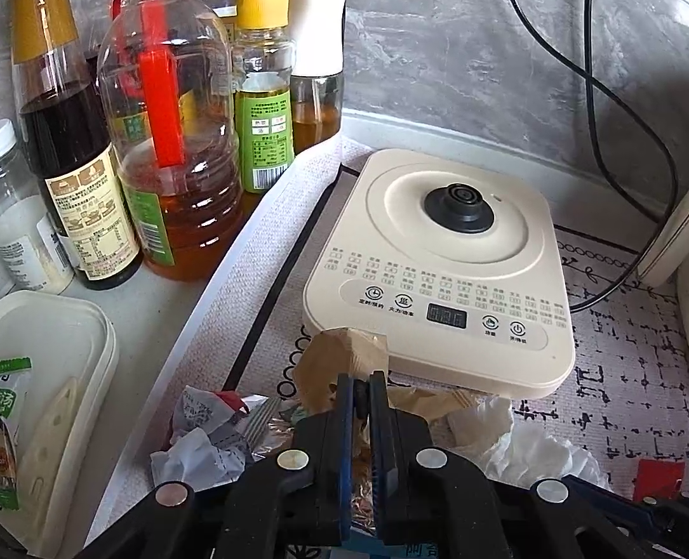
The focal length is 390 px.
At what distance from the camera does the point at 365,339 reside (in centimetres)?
14.7

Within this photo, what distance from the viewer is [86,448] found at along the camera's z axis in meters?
0.170

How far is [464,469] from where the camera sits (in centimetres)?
7.4

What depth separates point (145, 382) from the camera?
207 mm

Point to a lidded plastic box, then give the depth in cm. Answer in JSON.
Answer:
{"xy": [40, 374], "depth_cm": 18.2}

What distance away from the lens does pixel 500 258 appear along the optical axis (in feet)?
0.854

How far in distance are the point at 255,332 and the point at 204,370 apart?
0.142ft

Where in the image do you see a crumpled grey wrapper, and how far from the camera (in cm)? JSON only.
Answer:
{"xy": [204, 432], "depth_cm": 15.3}

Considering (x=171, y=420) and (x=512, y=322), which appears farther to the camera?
(x=512, y=322)

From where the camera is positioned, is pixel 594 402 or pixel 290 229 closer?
pixel 594 402

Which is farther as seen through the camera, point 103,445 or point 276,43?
point 276,43

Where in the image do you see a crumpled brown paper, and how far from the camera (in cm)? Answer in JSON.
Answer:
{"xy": [331, 351], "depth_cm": 14.5}

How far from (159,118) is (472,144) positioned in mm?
274

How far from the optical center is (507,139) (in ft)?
1.091

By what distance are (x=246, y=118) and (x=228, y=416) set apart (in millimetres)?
197

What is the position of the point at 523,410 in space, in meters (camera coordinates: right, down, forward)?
(0.108, 0.079, 0.210)

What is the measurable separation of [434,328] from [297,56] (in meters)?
0.218

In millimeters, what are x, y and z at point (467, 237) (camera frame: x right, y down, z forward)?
(88, -31, 272)

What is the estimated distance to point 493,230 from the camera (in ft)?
0.922

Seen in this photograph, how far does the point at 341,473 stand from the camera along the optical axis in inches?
3.00
